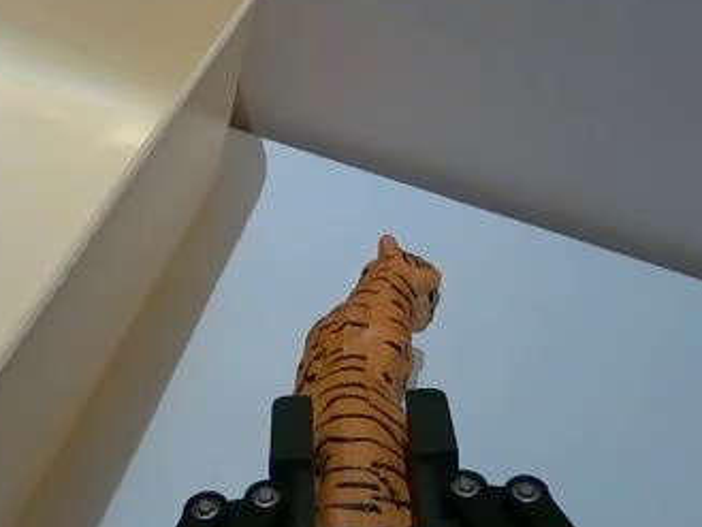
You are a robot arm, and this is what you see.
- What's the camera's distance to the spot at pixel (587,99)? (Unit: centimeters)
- 25.9 centimeters.
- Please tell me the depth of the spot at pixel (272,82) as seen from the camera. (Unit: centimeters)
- 28.8 centimeters.
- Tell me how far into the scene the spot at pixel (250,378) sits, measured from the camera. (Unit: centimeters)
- 23.0 centimeters.
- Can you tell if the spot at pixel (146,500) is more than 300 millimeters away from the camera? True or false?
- False.
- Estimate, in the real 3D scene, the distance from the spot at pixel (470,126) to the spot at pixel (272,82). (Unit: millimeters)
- 69 millimeters.
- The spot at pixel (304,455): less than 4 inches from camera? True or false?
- False.
